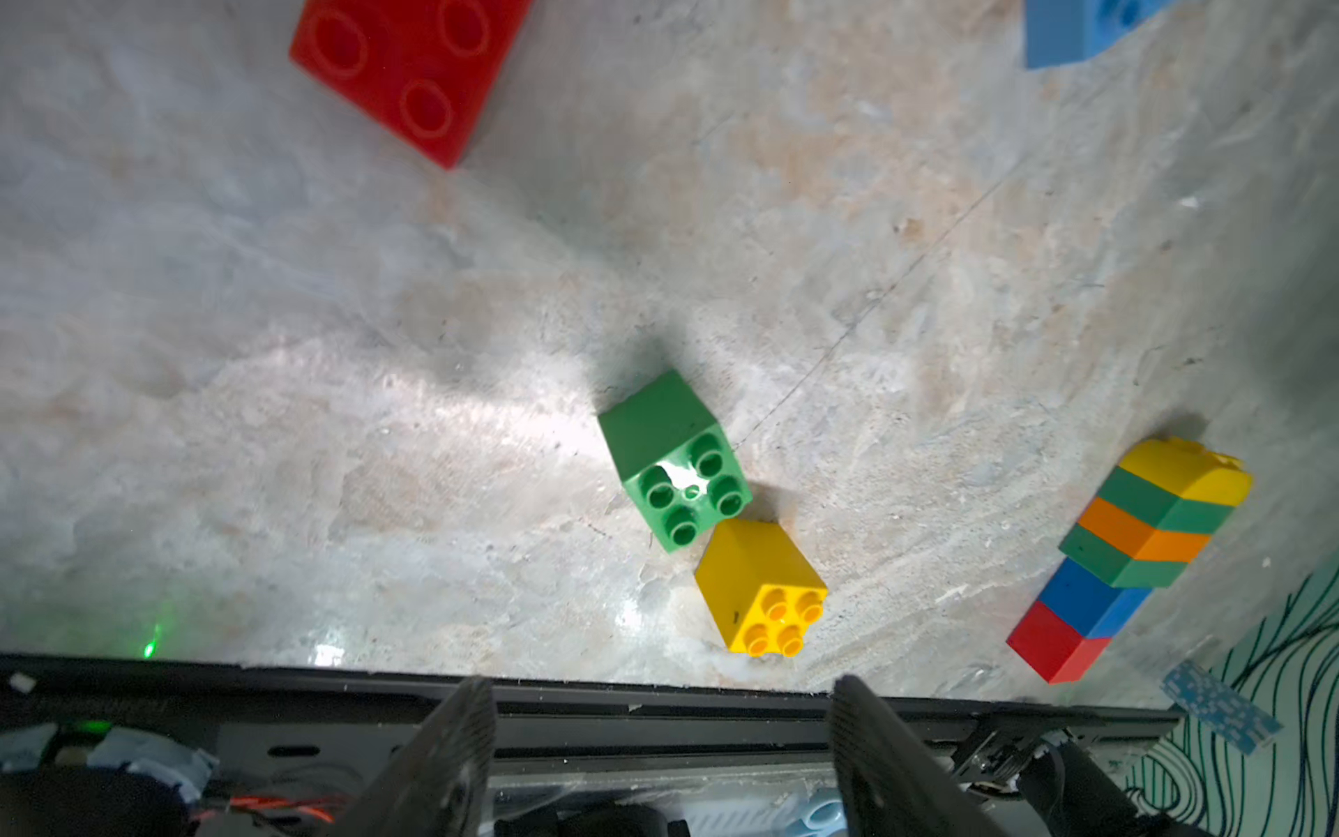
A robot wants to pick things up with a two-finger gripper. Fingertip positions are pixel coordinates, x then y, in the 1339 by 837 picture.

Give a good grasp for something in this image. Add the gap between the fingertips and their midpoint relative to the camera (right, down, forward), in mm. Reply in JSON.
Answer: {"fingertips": [[596, 489], [732, 400]], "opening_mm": 54, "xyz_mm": [1, 6, 158]}

